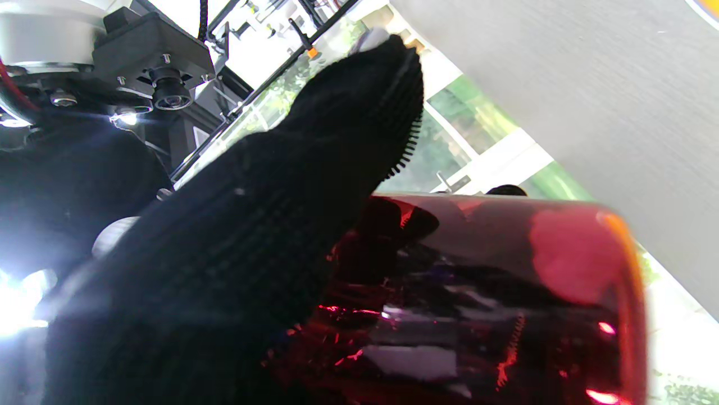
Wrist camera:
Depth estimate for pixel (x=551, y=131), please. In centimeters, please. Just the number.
42.6
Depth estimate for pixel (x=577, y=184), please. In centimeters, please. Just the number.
45.5
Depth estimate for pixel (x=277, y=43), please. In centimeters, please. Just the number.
222.8
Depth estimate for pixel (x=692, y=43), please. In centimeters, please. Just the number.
18.4
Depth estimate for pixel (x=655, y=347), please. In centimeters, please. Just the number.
36.4
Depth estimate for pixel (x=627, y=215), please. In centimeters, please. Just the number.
37.8
